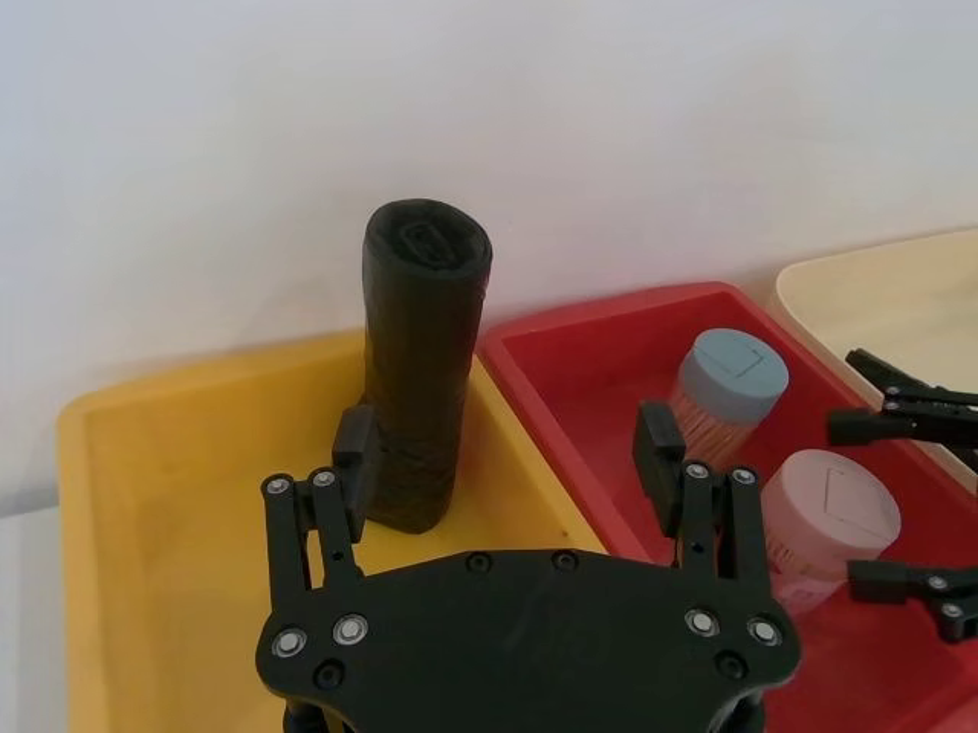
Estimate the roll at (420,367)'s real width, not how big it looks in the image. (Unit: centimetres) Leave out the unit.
4.0
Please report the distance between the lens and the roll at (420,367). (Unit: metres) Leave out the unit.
0.222
